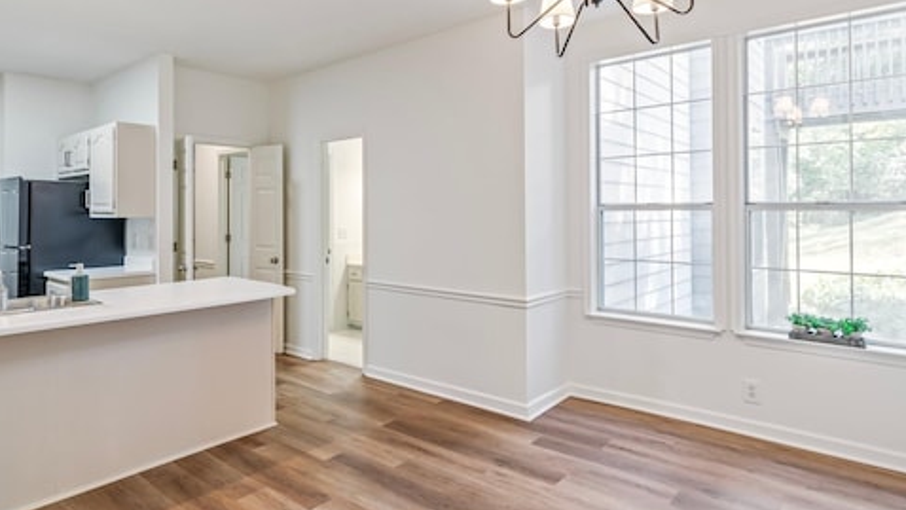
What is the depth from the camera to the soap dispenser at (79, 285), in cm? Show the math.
Edge pixels: (79, 262), (79, 302)
Actual size across the view ≈ 21.4 cm
Size in pixels = 302 − 262 = 40 px
Focal length ≈ 570 px
Depth = focal length × actual size ÷ size in pixels = 570 × 21.4 ÷ 40 = 304.9 cm
